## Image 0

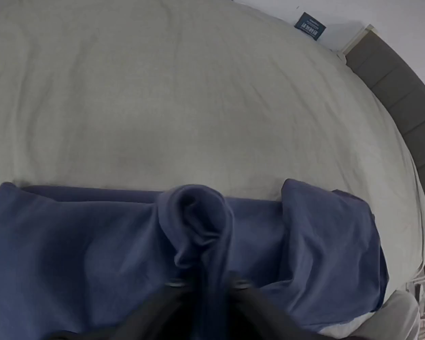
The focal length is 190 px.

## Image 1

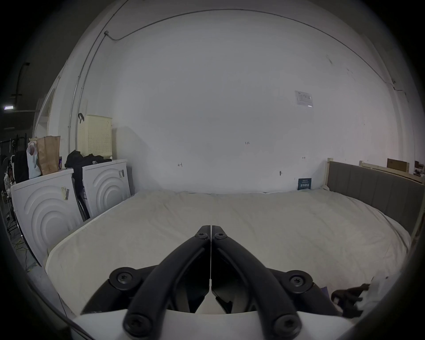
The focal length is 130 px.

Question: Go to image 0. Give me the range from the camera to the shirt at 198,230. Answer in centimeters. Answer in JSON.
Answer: {"estimate_cm": 11.2}

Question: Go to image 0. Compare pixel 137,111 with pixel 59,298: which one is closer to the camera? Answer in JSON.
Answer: {"estimate": "pixel 59,298"}

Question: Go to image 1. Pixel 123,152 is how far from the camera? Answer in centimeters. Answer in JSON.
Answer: {"estimate_cm": 126.1}

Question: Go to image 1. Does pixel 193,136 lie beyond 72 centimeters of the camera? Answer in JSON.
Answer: {"estimate": true}

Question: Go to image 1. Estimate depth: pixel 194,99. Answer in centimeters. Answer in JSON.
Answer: {"estimate_cm": 108.9}

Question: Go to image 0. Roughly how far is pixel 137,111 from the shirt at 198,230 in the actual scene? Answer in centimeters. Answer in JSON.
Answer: {"estimate_cm": 14.1}

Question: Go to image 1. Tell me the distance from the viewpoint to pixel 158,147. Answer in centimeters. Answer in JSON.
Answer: {"estimate_cm": 120.3}

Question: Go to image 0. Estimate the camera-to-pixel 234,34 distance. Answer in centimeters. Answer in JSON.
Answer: {"estimate_cm": 37.4}

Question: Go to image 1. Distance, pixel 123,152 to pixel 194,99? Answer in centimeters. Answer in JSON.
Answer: {"estimate_cm": 103.1}

